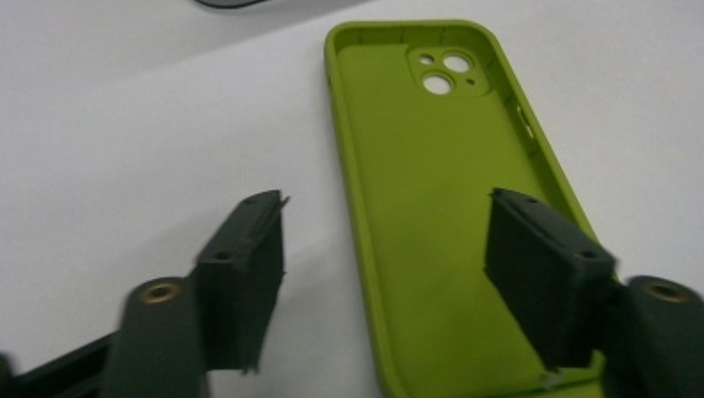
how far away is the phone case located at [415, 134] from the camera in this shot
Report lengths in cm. From the lens, the phone case located at [415, 134] is about 15.2cm away.
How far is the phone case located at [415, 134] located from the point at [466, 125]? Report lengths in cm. Straight-line distance, the phone case located at [415, 134] to the point at [466, 125]: 2.2cm.
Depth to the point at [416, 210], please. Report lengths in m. The distance from the camera to the point at [416, 210] is 0.135m.
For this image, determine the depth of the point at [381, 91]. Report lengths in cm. Along the camera's viewing axis, the point at [381, 91] is 16.1cm out.
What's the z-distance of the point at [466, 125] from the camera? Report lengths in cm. The distance from the camera to the point at [466, 125] is 15.6cm.
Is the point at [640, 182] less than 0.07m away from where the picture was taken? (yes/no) No.
